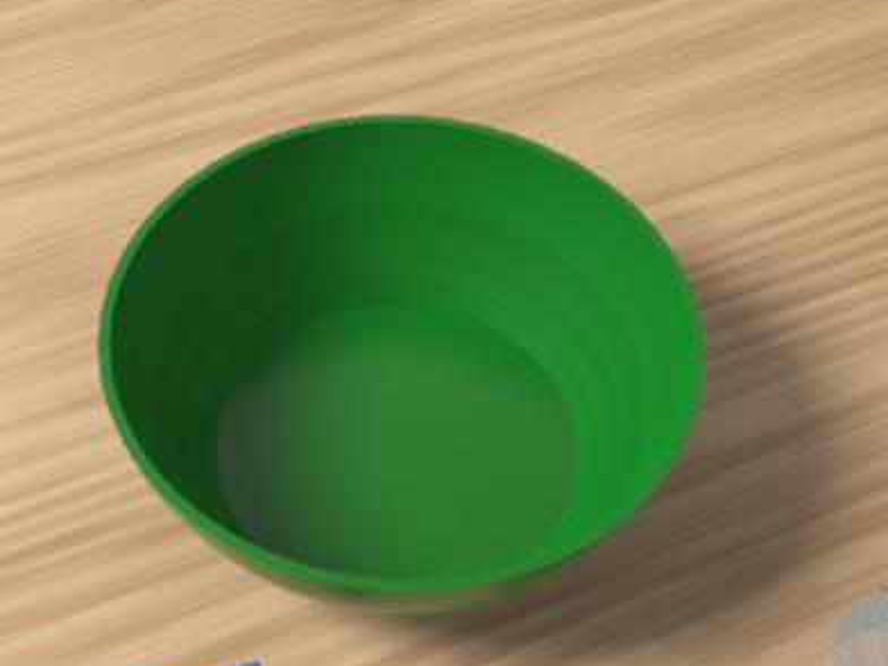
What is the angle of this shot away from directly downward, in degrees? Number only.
39

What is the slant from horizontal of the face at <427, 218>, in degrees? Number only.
63

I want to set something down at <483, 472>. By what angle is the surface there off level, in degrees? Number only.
0

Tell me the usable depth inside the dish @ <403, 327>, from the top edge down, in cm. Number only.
3

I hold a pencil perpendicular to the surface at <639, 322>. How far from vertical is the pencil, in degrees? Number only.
67

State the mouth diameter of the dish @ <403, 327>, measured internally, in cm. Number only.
10

